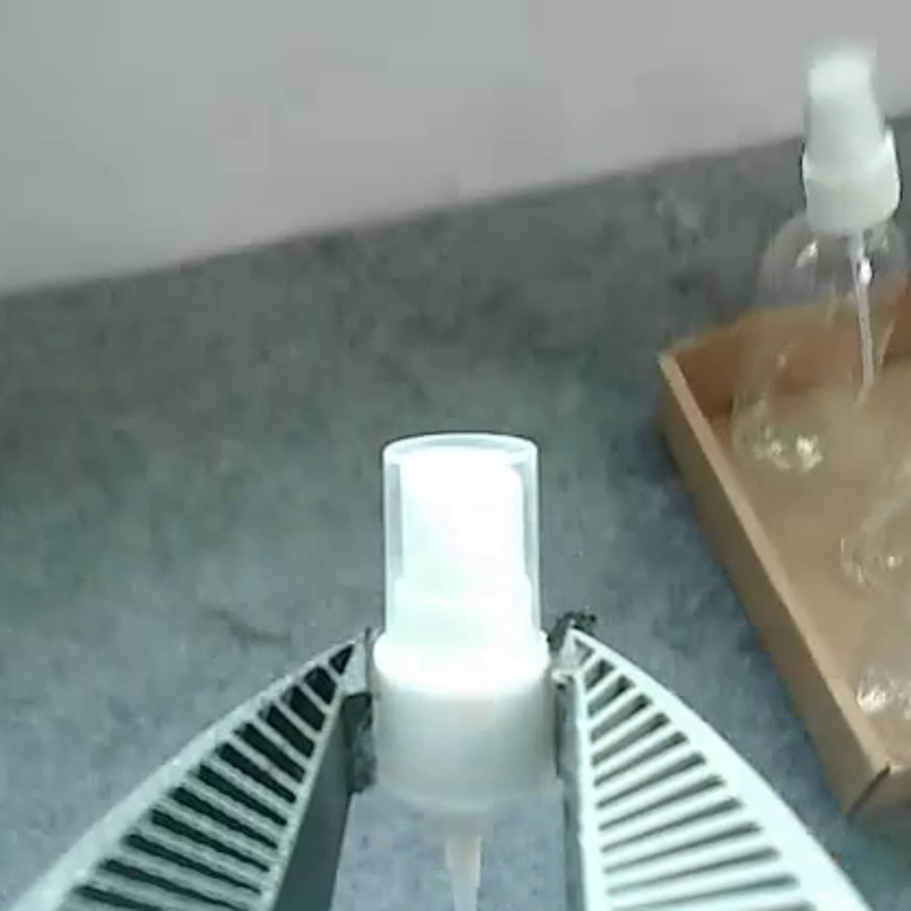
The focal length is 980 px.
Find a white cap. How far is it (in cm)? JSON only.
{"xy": [851, 183], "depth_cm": 25.1}
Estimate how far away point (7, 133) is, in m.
0.393
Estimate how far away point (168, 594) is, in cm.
36.4
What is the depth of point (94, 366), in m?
0.426
